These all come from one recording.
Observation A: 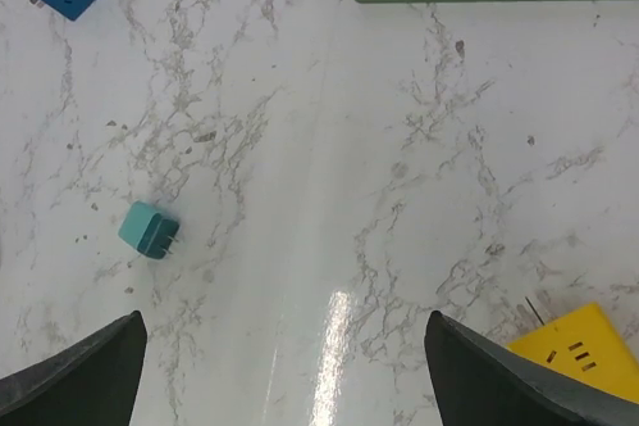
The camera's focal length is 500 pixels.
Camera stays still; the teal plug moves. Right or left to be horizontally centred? right
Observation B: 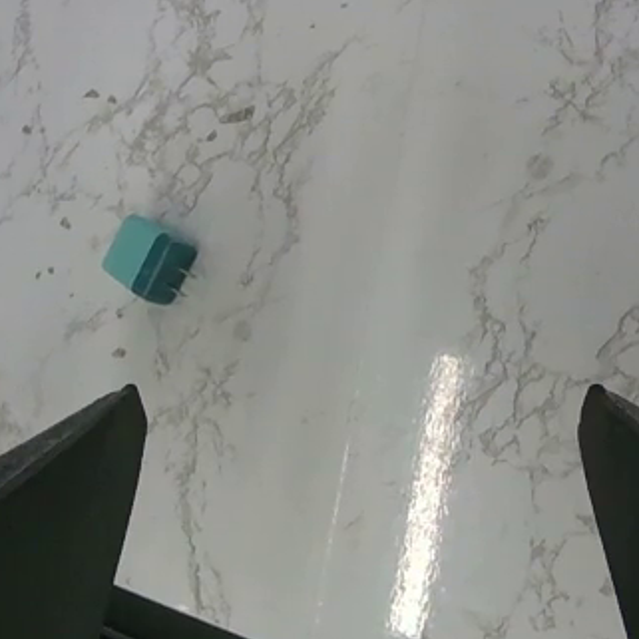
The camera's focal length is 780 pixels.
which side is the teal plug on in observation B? left
